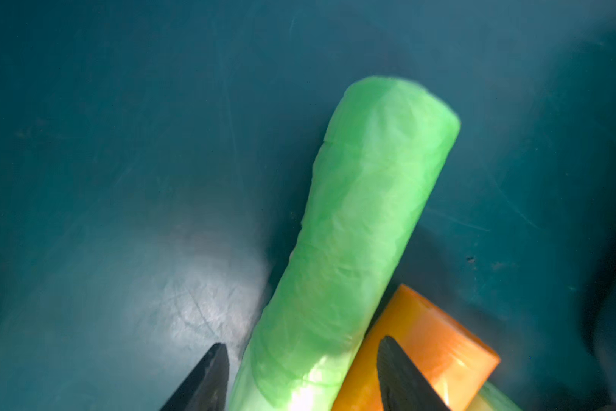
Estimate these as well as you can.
> If a hook dragged the orange roll seen at [456, 361] horizontally until it lined up with the picture's centre, would it move left or right?
a. left
b. right
a
> Laying a cloth over one half of the frame, left or right, which half leaves the orange roll seen at [456, 361] covered?
a. left
b. right
b
